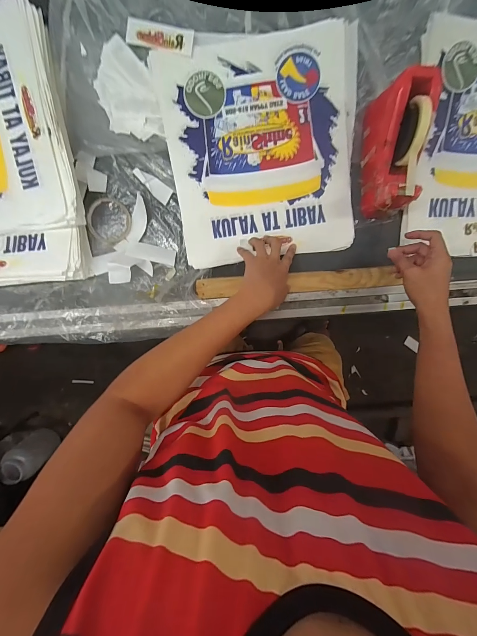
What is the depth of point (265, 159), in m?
0.50
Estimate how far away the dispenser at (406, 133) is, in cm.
47.4
